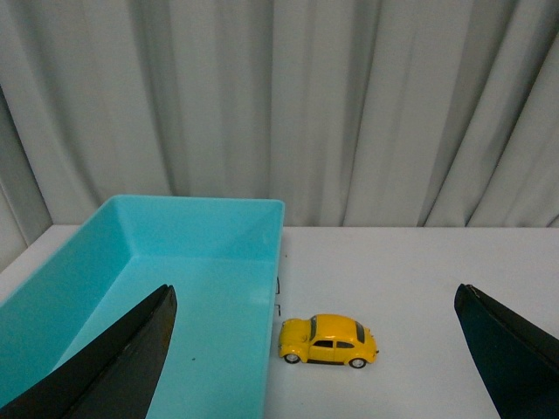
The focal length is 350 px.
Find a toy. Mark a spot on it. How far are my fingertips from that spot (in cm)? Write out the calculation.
Where the fingertips would meet: pixel (309, 288), depth ≈ 10.2 cm
Toy: pixel (328, 340), depth ≈ 36.0 cm
Ahead = object depth − fingertip depth = 36.0 − 10.2 = 25.8 cm
Right of the fingertips ≈ 4.2 cm
Down from the fingertips ≈ 10.9 cm
Straight-line distance = √(ahead² + right² + down²) = √(25.8² + 4.2² + 10.9²) = 28.3 cm
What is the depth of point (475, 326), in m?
0.092
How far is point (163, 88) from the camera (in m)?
0.489
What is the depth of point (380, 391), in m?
0.352
